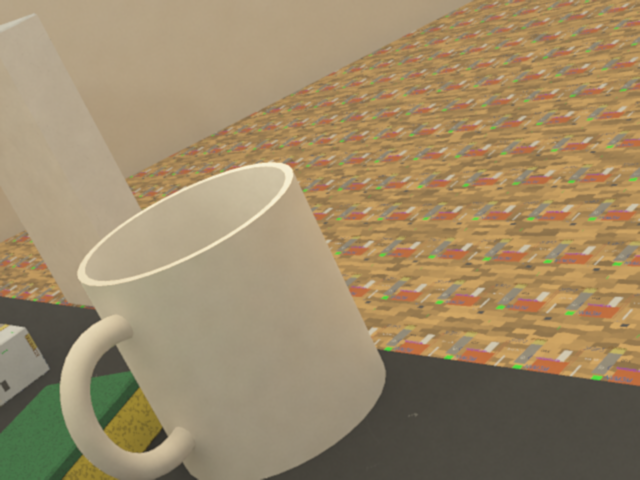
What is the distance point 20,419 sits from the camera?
461 millimetres

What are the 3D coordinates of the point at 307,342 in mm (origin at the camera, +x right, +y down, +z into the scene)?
(-4, 36, 383)

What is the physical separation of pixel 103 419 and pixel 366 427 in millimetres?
110

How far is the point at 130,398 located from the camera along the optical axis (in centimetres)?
44.9

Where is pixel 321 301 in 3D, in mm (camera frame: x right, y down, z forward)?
(1, 22, 389)

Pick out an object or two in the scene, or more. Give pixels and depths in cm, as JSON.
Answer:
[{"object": "mug", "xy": [224, 332], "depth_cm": 37.0}]

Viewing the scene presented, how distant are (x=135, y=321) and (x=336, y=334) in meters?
0.073

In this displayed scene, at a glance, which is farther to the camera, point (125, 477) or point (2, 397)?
point (2, 397)

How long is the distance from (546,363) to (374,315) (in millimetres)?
476

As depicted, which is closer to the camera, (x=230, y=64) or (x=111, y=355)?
(x=111, y=355)

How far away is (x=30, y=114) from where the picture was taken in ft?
8.004

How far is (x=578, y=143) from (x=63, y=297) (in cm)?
146.9

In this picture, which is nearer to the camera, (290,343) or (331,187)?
(290,343)

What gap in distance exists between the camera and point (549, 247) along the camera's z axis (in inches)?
79.40

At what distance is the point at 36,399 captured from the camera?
47.4 cm

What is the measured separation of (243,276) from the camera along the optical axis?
367 mm

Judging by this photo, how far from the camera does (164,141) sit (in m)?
3.979

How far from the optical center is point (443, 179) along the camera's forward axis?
2572mm
